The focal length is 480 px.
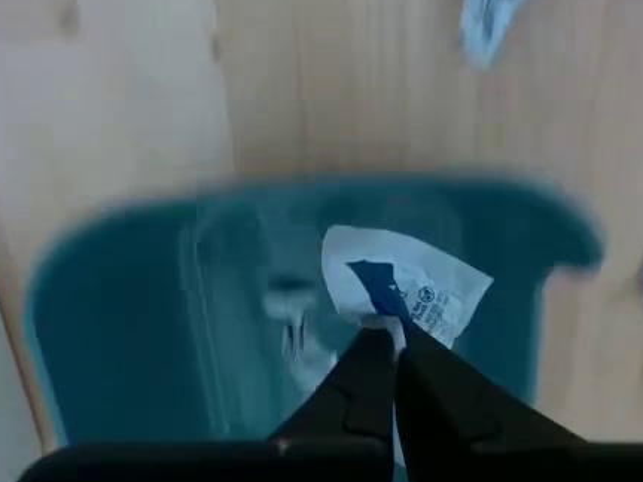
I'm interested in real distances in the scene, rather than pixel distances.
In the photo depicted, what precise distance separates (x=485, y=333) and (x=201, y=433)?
123mm

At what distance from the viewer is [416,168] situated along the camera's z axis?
0.185 metres

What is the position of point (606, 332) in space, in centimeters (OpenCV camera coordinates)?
(12.8, 4.1, 20.8)

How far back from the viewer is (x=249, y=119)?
18.1cm

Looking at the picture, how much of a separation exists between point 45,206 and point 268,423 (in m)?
0.129

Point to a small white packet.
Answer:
(402, 290)

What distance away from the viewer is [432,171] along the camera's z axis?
0.186 metres

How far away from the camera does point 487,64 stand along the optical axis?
0.173 m

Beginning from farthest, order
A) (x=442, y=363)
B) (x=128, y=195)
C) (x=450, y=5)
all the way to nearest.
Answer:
(x=128, y=195) > (x=450, y=5) > (x=442, y=363)

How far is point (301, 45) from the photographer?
17.2 cm

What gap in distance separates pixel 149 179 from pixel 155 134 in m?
0.018

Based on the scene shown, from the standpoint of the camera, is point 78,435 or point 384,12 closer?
point 78,435

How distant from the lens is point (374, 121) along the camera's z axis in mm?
180

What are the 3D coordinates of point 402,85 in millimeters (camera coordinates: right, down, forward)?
(30, -57, 176)

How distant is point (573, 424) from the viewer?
225 millimetres

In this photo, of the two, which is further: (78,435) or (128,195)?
(128,195)

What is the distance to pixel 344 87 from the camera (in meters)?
0.176

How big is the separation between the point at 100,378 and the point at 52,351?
22 mm
